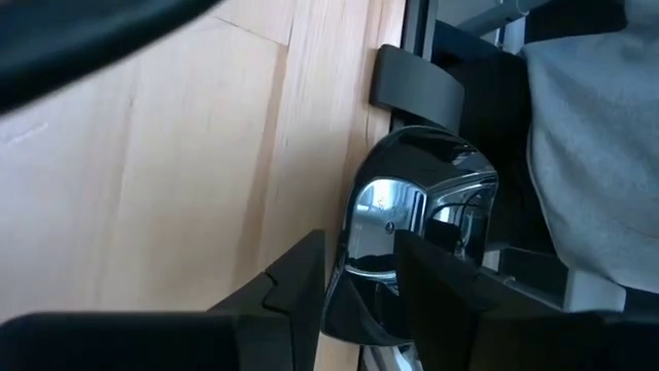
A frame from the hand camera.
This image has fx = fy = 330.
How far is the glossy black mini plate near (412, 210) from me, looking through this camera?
Approximately 12.1cm.
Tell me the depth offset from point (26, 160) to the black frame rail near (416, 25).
Approximately 7.8cm.
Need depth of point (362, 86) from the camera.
Approximately 14.2cm.
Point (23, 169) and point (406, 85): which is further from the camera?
Point (406, 85).
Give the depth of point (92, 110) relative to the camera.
Approximately 8.8cm.
